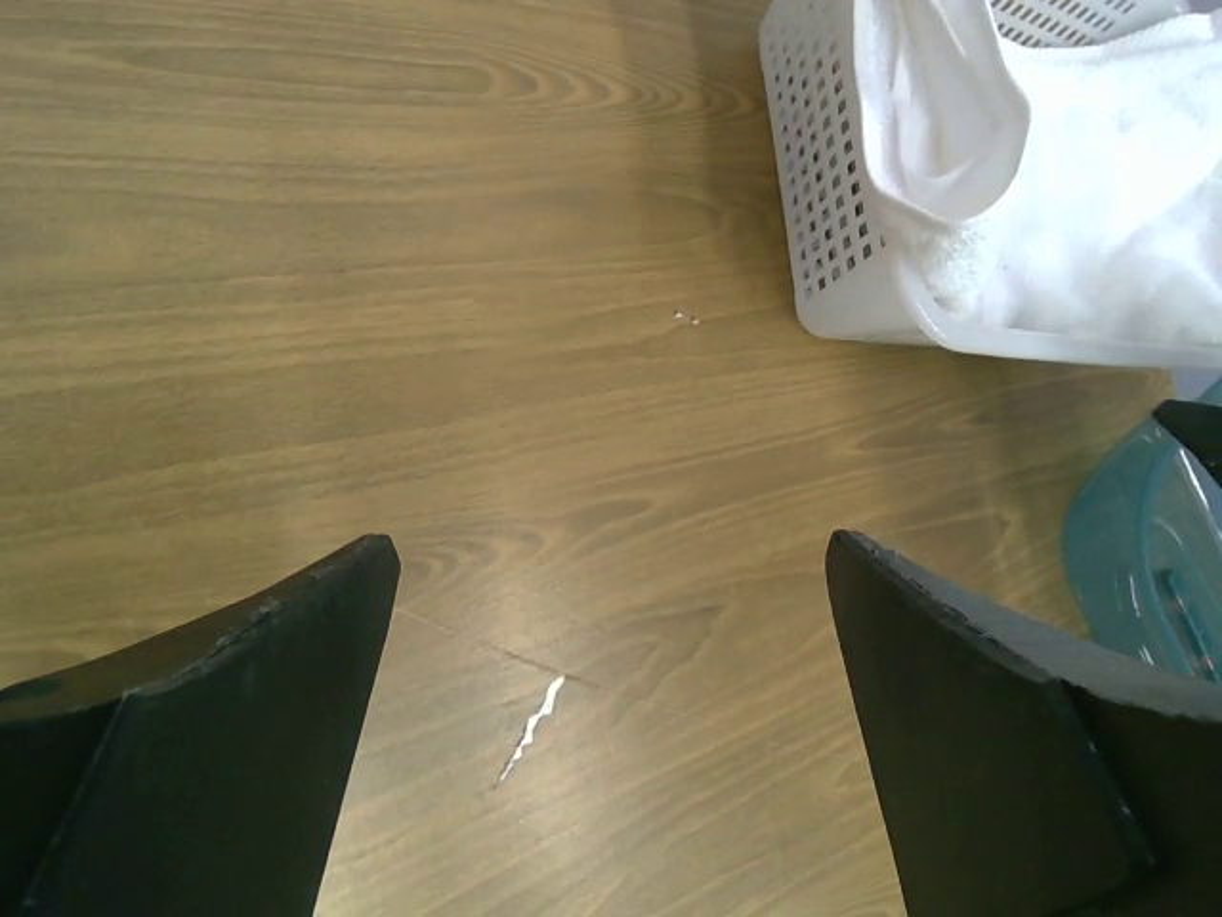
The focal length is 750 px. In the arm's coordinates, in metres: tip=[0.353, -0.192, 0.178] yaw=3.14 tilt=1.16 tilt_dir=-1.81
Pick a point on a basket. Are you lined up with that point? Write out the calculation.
Basket: at (860, 291)
Going straight down, the gripper lands at: (403, 585)
Gap right in the picture: about 0.190 m
Gap up in the picture: about 0.138 m
Picture right, in the arm's axes = (cos(yaw), sin(yaw)) = (cos(3.14), sin(3.14)) = (-1.000, 0.002)
Picture up, in the arm's axes = (-sin(yaw), cos(yaw)) = (-0.002, -1.000)
Move = gap right * picture right + gap up * picture up = 0.190 * (-1.000, 0.002) + 0.138 * (-0.002, -1.000) = (-0.190, -0.138) m
Target = tip + move = (0.353, -0.192) + (-0.190, -0.138) = (0.163, -0.330) m
Length of the move = sqrt((-0.190)^2 + (-0.138)^2) = 0.235 m
Lined up (within 0.02 m)? 0.235 >= 0.02, so no
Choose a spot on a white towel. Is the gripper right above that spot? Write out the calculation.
White towel: at (1045, 180)
Going straight down, the gripper lands at: (403, 585)
Gap right in the picture: about 0.338 m
Gap up in the picture: about 0.236 m
Picture right, in the arm's axes = (cos(yaw), sin(yaw)) = (cos(3.14), sin(3.14)) = (-1.000, 0.002)
Picture up, in the arm's axes = (-sin(yaw), cos(yaw)) = (-0.002, -1.000)
Move = gap right * picture right + gap up * picture up = 0.338 * (-1.000, 0.002) + 0.236 * (-0.002, -1.000) = (-0.338, -0.235) m
Target = tip + move = (0.353, -0.192) + (-0.338, -0.235) = (0.015, -0.427) m
Length of the move = sqrt((-0.338)^2 + (-0.235)^2) = 0.412 m
Lined up (within 0.02 m)? 0.412 >= 0.02, so no
